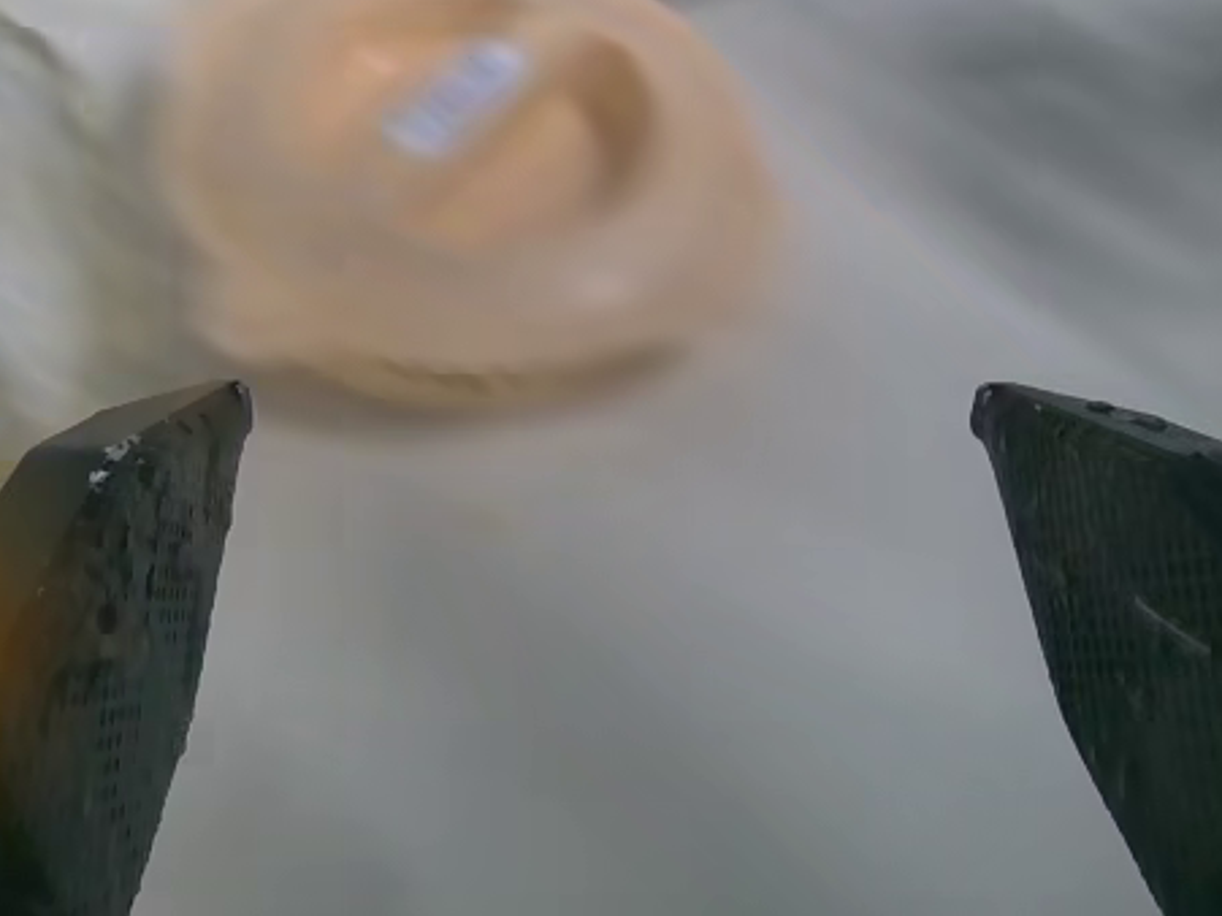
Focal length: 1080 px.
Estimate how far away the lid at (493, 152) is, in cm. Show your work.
Real span ≈ 12.9 cm
Edges: (163, 164), (751, 144)
Span in the image = √((751 − 163)² + (164 − 144)²) = 588 px
Depth = focal length × real span ÷ span in the image = 1080 × 12.9 ÷ 588 = 23.7 cm
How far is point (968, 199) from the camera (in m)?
0.260
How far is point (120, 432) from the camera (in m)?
0.079
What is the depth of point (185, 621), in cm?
8.1
